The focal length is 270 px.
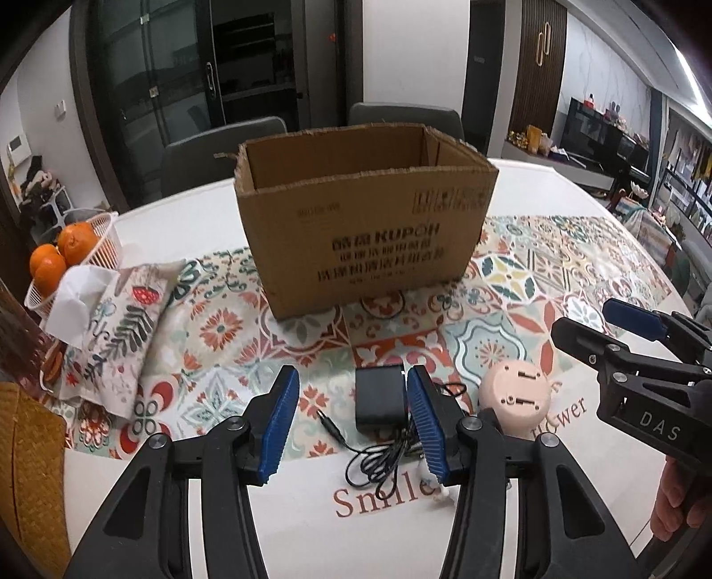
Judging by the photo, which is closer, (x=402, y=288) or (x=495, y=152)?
(x=402, y=288)

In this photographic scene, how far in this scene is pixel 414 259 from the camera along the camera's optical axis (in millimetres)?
269

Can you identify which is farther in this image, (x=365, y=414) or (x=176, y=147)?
(x=176, y=147)

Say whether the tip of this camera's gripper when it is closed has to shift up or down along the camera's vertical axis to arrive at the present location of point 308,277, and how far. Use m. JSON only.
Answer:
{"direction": "up", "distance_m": 0.058}

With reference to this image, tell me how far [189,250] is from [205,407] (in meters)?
0.266

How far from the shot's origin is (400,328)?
0.907 ft

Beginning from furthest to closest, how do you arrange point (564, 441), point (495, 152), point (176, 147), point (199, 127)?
point (495, 152)
point (199, 127)
point (176, 147)
point (564, 441)

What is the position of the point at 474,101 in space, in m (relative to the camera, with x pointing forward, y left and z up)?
(2.320, -1.423, 2.357)

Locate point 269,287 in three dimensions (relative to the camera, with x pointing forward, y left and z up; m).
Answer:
(0.244, 0.076, 0.015)

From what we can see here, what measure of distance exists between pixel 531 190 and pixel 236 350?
0.688 m

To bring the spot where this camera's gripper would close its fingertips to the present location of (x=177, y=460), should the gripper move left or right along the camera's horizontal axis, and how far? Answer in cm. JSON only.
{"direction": "left", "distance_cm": 5.0}

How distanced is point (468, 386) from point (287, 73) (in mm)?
3447

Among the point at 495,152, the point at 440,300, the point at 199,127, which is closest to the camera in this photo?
the point at 440,300

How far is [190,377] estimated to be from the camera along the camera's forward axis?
0.239 m

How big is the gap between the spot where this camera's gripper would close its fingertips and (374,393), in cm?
8.3

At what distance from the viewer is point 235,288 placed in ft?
1.040

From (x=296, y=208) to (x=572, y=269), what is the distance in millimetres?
424

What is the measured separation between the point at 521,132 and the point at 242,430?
3138 mm

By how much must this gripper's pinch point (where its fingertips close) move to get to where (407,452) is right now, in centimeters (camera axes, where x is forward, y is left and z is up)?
(6.2, -4.4, -8.5)

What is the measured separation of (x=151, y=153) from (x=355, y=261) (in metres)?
1.643

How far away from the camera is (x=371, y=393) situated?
0.204 m

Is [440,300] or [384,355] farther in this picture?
[440,300]

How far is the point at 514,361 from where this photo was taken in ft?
0.692

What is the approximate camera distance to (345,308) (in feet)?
0.966

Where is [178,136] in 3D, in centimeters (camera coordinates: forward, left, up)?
(107.9, 96.5, 91.9)

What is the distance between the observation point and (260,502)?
0.168m

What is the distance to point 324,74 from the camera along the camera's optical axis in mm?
1104
